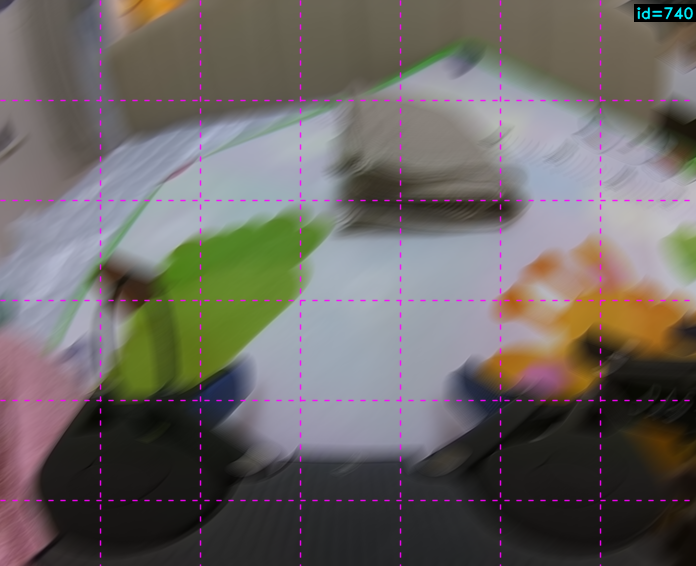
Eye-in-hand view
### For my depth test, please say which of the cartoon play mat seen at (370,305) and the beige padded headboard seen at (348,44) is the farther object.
beige padded headboard

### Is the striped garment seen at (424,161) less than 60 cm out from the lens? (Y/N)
Y

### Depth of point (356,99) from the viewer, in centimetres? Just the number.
31.1

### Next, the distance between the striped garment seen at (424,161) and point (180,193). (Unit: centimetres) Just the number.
31.0

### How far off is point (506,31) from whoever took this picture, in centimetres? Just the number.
42.2

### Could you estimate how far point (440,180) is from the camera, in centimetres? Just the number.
26.0

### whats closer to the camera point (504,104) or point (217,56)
point (504,104)

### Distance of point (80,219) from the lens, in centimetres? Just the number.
42.5

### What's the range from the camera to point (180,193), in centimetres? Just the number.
37.5

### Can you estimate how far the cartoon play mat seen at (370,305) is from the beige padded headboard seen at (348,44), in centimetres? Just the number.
57.3

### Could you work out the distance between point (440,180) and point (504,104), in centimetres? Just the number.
37.8

